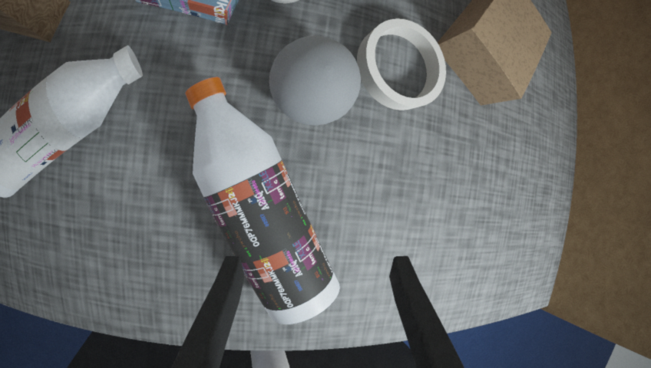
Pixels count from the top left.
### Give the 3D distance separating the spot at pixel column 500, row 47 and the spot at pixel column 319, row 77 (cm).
20.5 centimetres

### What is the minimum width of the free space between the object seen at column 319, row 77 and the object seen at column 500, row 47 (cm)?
12.5 centimetres

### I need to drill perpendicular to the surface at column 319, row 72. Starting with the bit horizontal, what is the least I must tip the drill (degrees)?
80°

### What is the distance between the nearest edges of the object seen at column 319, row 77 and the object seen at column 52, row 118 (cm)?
10.7 centimetres

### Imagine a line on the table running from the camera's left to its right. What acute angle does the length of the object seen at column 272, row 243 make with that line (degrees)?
66°

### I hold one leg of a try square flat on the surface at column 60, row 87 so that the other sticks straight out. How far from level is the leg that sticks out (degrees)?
86°

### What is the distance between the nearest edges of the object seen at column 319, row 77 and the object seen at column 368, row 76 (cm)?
2.2 centimetres

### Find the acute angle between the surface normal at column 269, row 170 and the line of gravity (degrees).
37°

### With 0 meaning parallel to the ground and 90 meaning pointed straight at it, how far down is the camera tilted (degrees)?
73°

